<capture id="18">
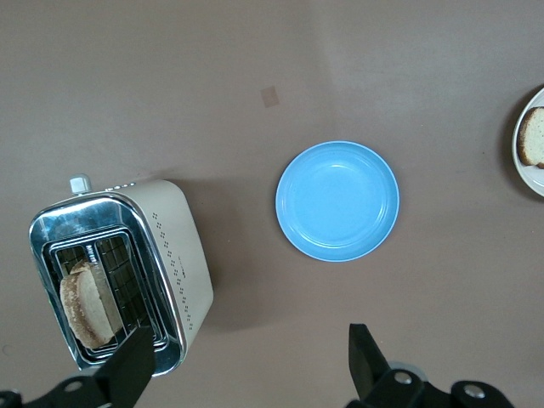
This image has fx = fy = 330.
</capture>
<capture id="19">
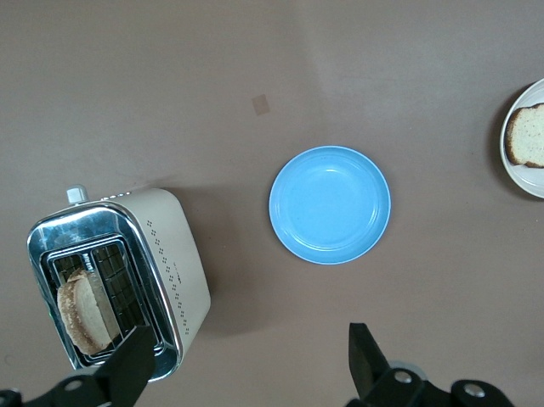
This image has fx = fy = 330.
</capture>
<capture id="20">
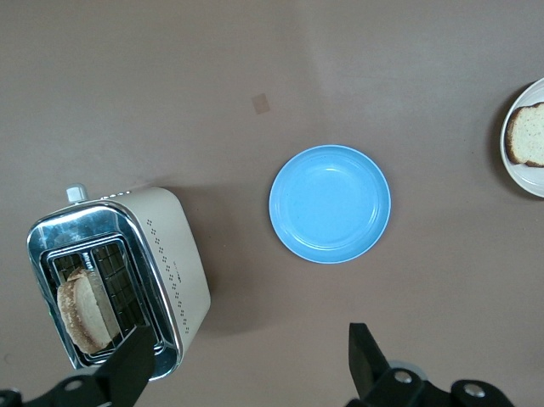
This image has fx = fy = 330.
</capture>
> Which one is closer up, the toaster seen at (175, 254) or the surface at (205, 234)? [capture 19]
toaster seen at (175, 254)
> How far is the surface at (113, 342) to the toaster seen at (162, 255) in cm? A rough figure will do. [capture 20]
13
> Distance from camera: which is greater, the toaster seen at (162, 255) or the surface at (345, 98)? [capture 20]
surface at (345, 98)
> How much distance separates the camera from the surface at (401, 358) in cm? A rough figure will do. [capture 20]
61
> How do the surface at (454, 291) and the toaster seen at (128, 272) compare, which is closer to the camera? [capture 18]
toaster seen at (128, 272)
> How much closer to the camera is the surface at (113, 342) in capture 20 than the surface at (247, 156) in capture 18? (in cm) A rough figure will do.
13
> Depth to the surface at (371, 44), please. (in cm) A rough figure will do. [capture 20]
52
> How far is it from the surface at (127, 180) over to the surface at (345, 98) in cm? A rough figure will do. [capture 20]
40
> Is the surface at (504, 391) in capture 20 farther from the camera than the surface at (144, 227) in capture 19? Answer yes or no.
Yes.
